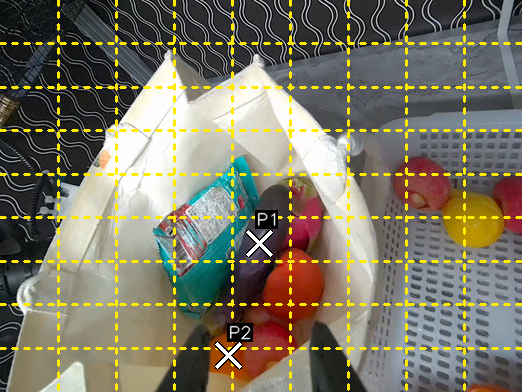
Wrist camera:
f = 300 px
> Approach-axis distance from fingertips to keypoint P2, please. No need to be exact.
155 mm in the pointing direction.
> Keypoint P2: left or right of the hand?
Easy: left.
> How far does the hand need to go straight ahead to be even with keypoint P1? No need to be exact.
It's 208 mm.
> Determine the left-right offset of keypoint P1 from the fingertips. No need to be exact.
Roughly 2 mm right.
